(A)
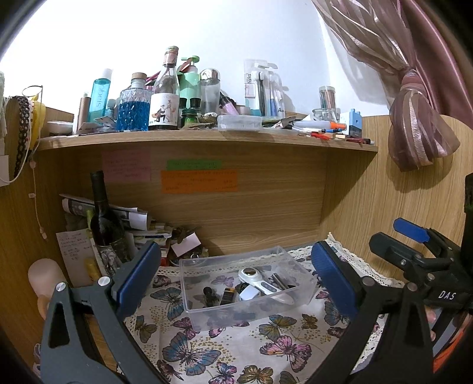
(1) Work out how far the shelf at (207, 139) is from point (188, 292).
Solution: 34 centimetres
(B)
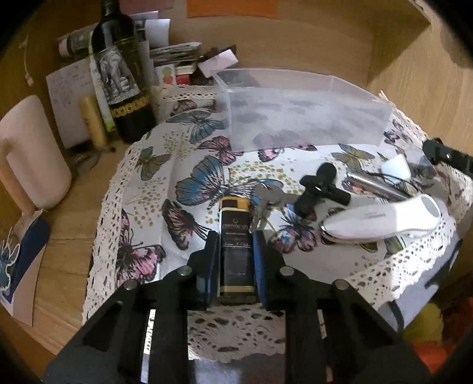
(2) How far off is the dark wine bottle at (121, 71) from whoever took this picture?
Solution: 17 centimetres
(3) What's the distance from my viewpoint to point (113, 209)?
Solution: 15 centimetres
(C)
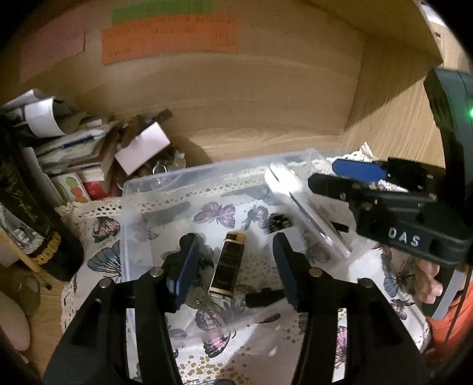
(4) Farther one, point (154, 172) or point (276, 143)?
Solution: point (276, 143)
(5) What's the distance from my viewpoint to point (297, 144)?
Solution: 39 centimetres
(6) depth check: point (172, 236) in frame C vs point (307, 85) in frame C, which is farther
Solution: point (307, 85) in frame C
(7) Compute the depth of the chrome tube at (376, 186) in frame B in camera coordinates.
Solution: 15 centimetres
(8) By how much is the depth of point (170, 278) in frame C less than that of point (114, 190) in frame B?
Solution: 9 centimetres
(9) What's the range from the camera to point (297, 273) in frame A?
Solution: 37 centimetres
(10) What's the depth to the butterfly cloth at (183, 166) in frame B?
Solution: 19 centimetres
